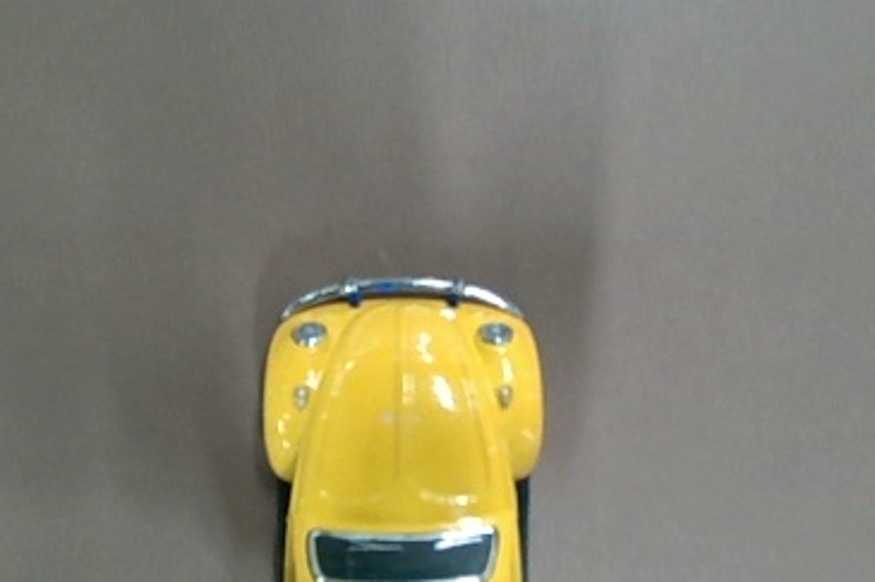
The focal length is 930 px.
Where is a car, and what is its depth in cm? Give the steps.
Position in the image: (396, 544)
Endpoints: (284, 577), (523, 577)
Size in the image = 523 − 284 = 239 px
Actual size ≈ 3.7 cm
Depth = focal length × actual size / size in the image = 930 × 3.7 / 239 = 14.4 cm
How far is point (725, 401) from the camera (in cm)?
16.9
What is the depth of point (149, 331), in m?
0.16
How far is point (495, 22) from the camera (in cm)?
15.7
